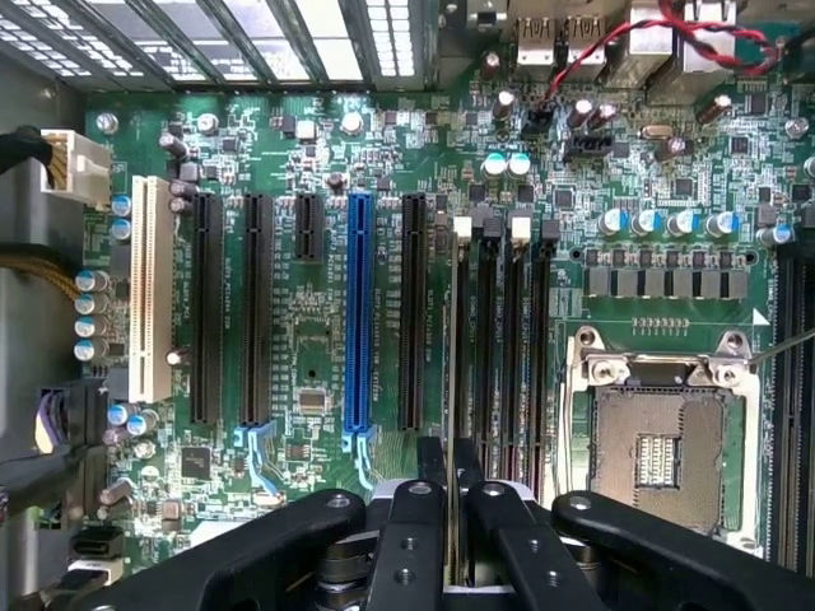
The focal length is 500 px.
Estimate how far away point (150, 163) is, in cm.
20.2
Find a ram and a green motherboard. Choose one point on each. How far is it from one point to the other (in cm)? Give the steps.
Ram: pixel (452, 382), depth: about 19.3 cm
Green motherboard: pixel (307, 358), depth: about 20.1 cm
Difference across the image: about 5.8 cm
Depth difference = 20.1 - 19.3 = 0.8 cm
Straight-line distance = sqrt(difference across the image^2 + depth difference^2) = sqrt(5.8^2 + 0.8^2) = 5.9 cm
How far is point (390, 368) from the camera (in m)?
0.199
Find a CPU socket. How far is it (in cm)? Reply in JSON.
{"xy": [664, 439], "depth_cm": 19.3}
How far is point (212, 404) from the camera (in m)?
0.196
